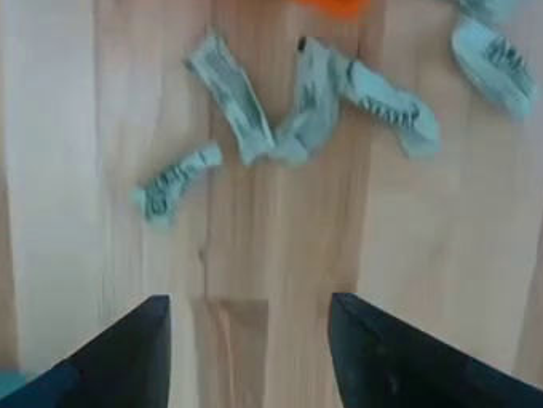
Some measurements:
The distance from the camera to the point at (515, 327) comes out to 28.1 centimeters.
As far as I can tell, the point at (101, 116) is 23.9 centimeters from the camera.
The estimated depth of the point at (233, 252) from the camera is 25.8 centimeters.
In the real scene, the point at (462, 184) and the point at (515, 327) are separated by 8.3 centimeters, point to point.
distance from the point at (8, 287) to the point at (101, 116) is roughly 10.1 centimeters
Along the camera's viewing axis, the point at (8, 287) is 25.0 centimeters out.
